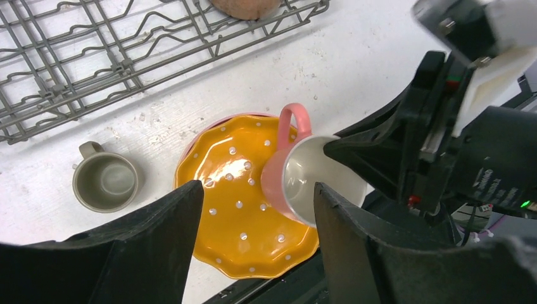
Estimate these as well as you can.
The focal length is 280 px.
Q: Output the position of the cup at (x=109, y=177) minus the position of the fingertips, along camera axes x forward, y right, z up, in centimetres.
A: (18.9, -19.1, -1.0)
